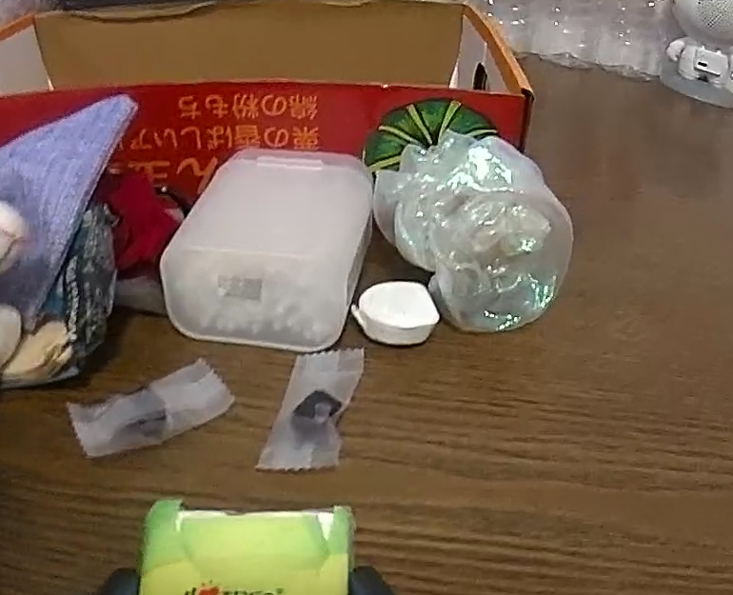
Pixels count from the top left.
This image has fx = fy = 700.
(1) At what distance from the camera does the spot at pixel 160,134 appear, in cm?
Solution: 30.0 cm.
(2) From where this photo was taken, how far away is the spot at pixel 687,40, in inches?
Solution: 24.5 in.
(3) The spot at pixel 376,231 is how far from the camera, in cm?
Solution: 32.2 cm.
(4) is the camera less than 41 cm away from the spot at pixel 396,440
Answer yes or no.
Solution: Yes.
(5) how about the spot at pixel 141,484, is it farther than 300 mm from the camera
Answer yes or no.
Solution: No.
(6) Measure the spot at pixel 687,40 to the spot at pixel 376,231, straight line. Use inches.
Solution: 19.5 in.
